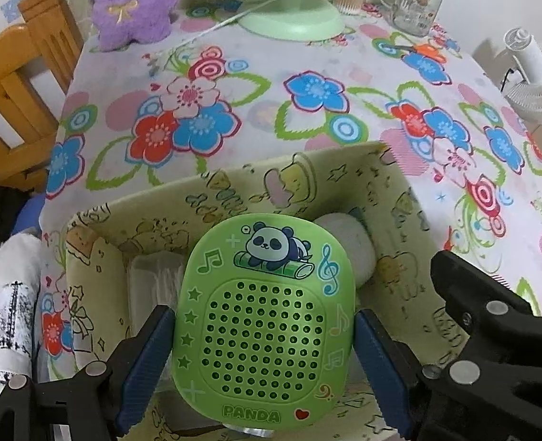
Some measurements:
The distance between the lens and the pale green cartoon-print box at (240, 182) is 15.7 centimetres.
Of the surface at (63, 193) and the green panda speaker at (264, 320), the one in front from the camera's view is the green panda speaker at (264, 320).
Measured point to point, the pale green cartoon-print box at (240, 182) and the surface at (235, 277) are 6.0 centimetres apart.
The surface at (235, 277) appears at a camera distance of 11.6 centimetres.
